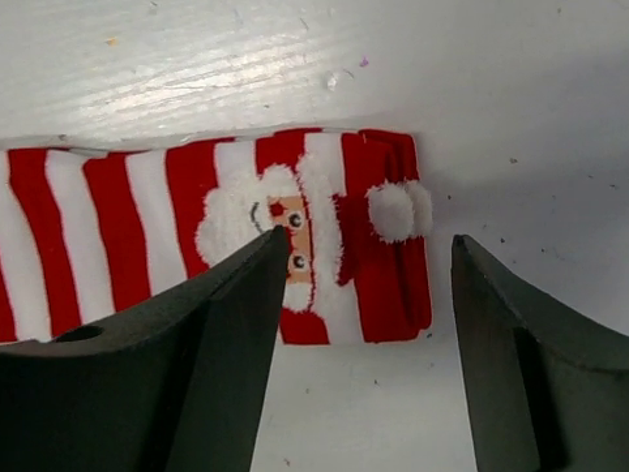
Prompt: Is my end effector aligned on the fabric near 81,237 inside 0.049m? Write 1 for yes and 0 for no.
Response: 0

